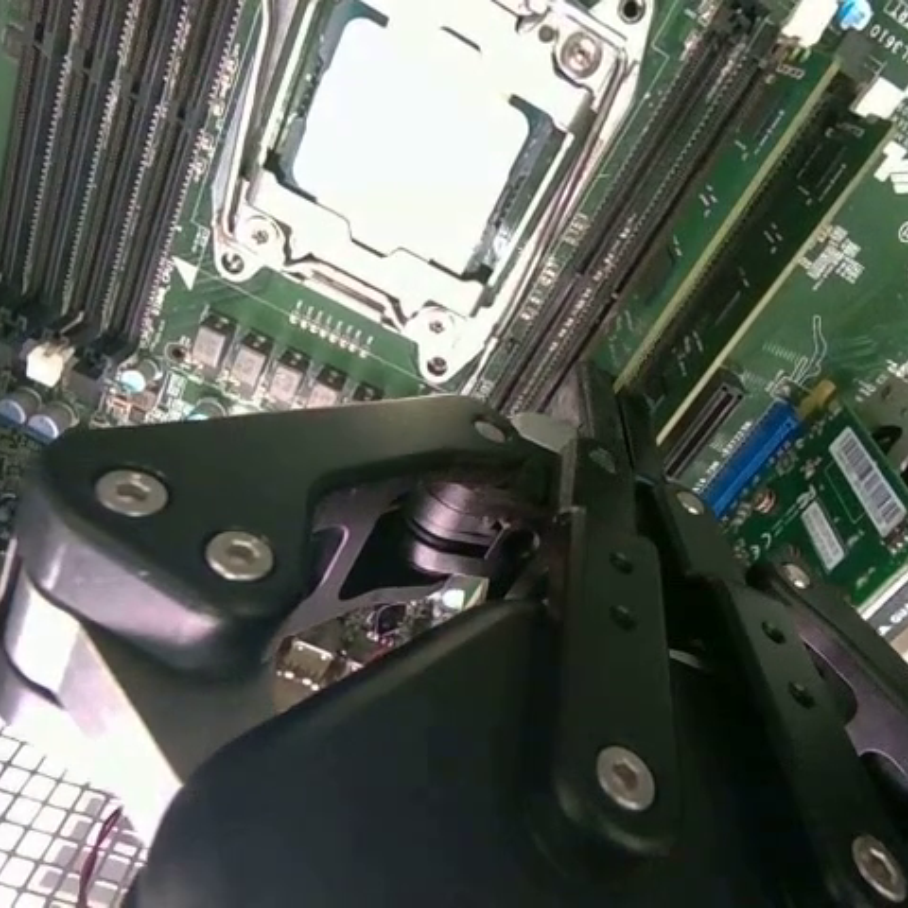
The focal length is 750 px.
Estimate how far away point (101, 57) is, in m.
0.160
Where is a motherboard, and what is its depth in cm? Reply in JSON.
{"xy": [803, 216], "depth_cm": 15.4}
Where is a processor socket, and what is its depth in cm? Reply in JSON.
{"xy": [432, 137], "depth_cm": 16.2}
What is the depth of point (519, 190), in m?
0.169
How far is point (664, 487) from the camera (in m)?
0.137
